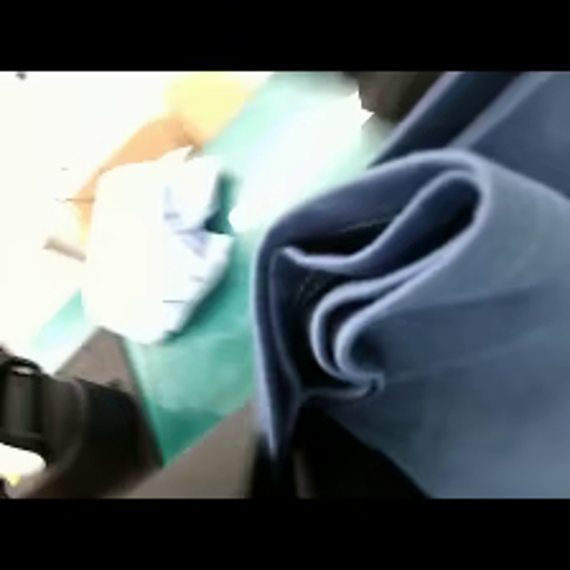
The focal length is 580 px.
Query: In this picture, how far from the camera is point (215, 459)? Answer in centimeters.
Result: 11.8 centimeters.
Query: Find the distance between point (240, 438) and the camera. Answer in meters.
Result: 0.130 meters.
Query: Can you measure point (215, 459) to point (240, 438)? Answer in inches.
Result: 0.5 inches.
